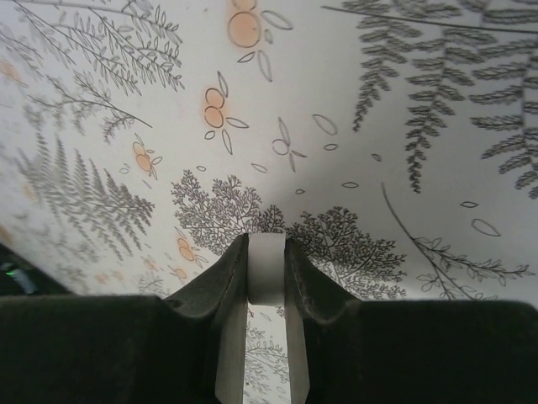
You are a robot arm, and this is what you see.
Distance from the fingertips to the white cap @ (267, 270): 2 cm.
